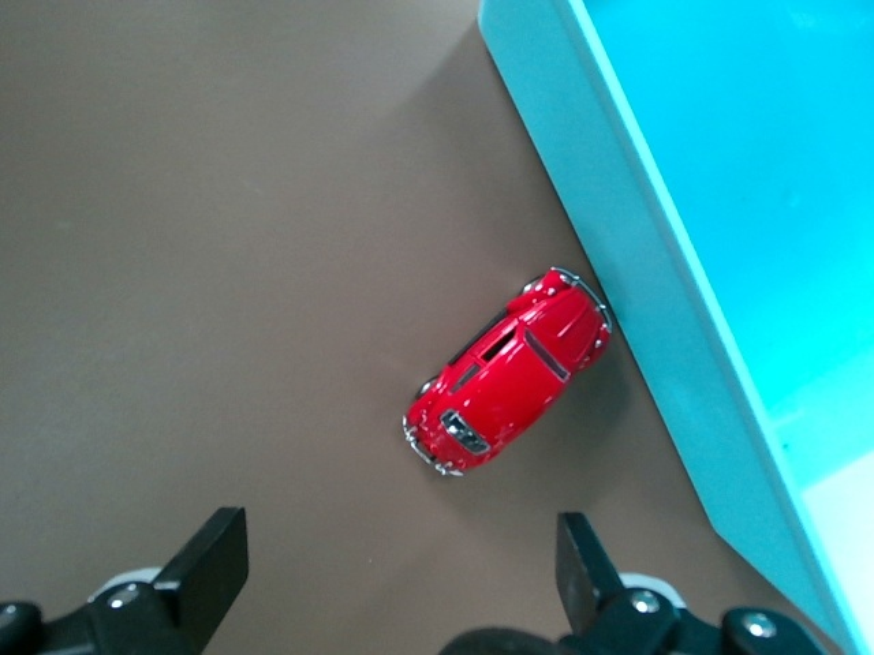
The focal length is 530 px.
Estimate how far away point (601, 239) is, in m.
0.214
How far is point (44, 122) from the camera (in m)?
0.206
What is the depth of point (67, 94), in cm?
20.6
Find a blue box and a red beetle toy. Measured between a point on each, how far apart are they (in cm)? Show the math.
Blue box: at (642, 272), depth ~ 18.7 cm
Red beetle toy: at (508, 377), depth ~ 21.4 cm
Gap across the image ~ 5.9 cm
Depth gap = 21.4 - 18.7 = 2.7 cm
Distance = sqrt(gap across the image**2 + depth gap**2) = sqrt(5.9**2 + 2.7**2) = 6.5 cm
